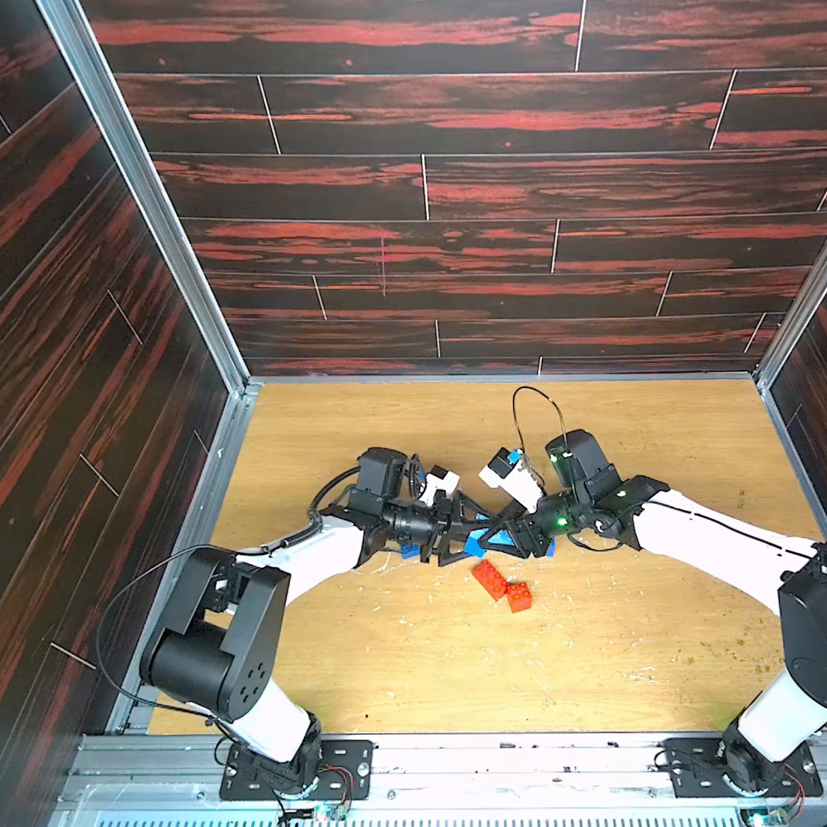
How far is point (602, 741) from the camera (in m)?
0.787
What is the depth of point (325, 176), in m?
0.895
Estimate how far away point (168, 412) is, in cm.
99.2
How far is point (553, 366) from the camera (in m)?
1.225
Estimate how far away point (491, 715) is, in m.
0.808
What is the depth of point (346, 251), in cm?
99.6
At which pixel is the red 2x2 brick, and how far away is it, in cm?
(520, 597), 87.3 cm
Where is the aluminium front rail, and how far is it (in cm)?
(421, 781), 75.2 cm
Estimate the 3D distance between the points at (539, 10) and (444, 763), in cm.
102.3
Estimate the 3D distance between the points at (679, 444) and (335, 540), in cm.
76.5
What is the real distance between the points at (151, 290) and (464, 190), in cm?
56.5
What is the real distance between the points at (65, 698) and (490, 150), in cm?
98.8
